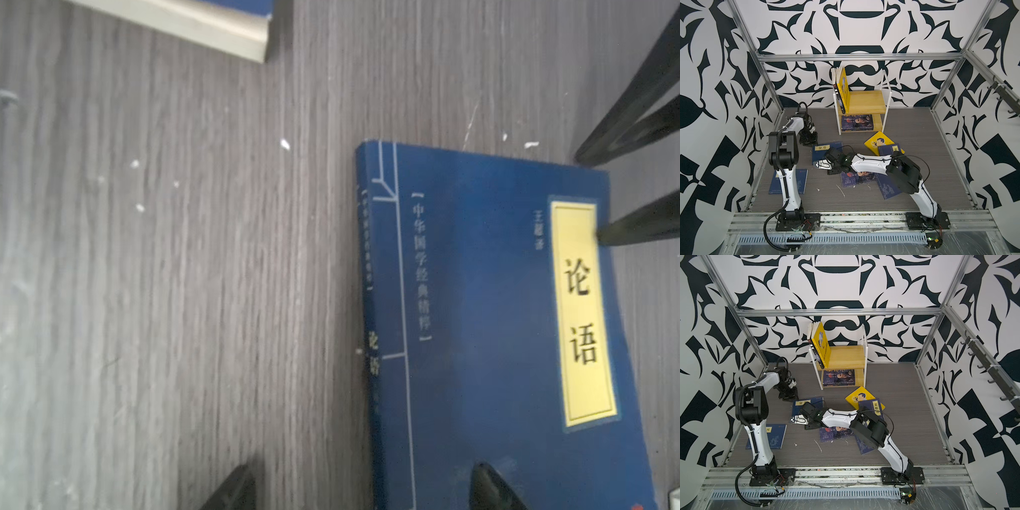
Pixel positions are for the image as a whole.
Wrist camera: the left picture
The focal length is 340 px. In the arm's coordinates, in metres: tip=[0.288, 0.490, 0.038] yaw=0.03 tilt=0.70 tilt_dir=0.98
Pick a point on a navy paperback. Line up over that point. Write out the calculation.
Navy paperback: at (493, 323)
Spot straight below the gripper: (335, 456)
Offset right in the picture ≈ 0.057 m
Offset up in the picture ≈ 0.041 m
Picture right, in the arm's axes = (cos(yaw), sin(yaw)) = (cos(0.03), sin(0.03)) = (1.000, 0.030)
Picture up, in the arm's axes = (-sin(yaw), cos(yaw)) = (-0.030, 1.000)
Move = offset right × picture right + offset up × picture up = 0.057 × (1.000, 0.030) + 0.041 × (-0.030, 1.000) = (0.056, 0.043) m
Target = tip + move = (0.288, 0.490) + (0.056, 0.043) = (0.344, 0.533) m
Length of the move = √(0.056² + 0.043²) = 0.071 m
Already lined up (within 0.02 m)? 0.071 ≥ 0.02, so no
